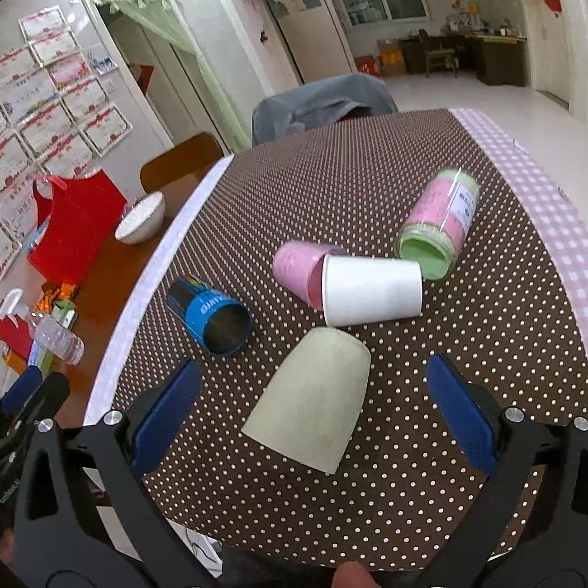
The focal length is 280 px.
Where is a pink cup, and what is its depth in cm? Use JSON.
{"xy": [297, 267], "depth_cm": 28.1}
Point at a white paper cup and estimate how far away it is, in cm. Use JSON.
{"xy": [372, 290], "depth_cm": 23.8}
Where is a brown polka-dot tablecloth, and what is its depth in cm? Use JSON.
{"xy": [404, 149], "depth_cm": 46.9}
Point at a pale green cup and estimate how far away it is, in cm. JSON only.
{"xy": [313, 398], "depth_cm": 18.2}
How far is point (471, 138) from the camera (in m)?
0.430
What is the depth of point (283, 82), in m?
2.283
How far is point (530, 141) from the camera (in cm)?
146.1
